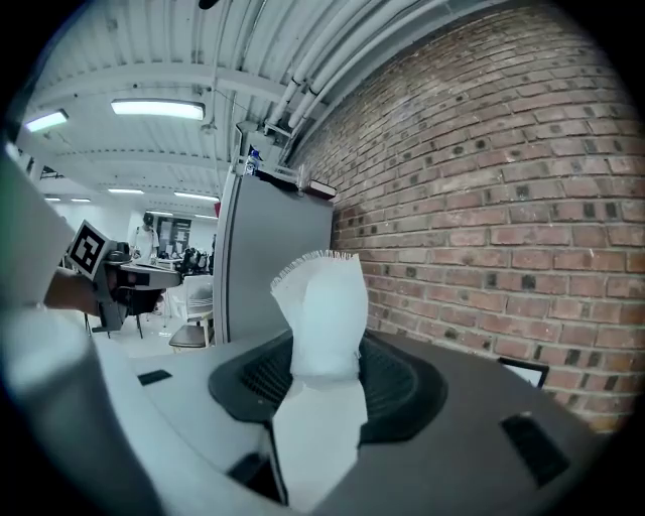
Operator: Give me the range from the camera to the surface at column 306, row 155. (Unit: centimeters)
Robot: Close to 145.5 centimeters.
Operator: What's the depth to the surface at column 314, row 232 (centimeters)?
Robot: Its depth is about 77.6 centimeters.
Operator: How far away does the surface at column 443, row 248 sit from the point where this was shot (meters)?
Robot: Approximately 0.414 meters.
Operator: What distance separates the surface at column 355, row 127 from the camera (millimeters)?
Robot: The camera is 812 millimeters from the surface at column 355, row 127.
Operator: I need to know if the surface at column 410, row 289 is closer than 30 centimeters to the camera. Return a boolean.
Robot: false
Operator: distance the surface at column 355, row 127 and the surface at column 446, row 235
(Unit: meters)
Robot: roughly 0.896 meters
